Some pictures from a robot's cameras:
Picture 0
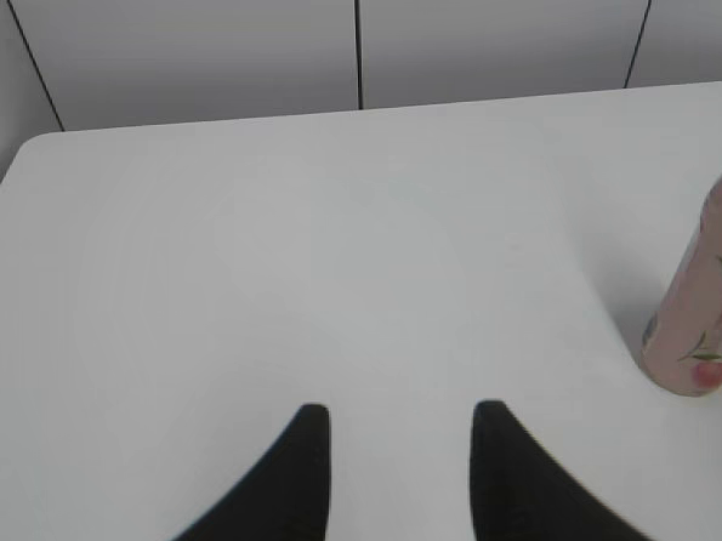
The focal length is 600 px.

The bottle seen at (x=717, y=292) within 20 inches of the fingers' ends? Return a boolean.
True
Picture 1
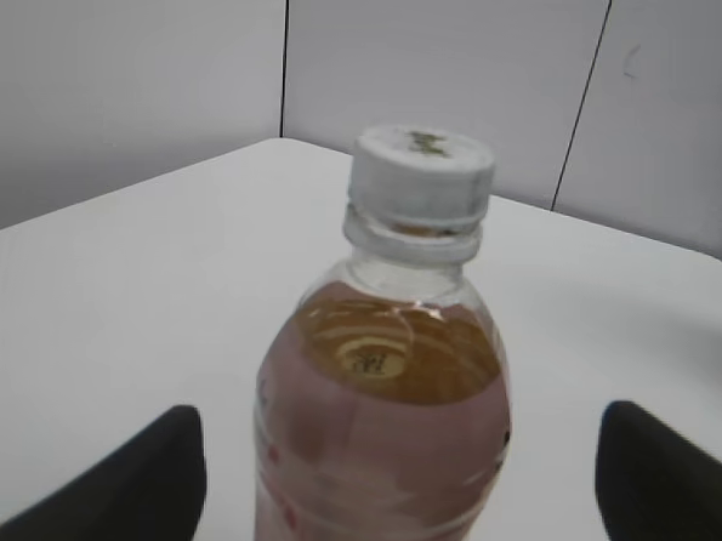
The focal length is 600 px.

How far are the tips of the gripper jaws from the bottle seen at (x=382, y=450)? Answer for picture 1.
Looks like 0.4 inches.
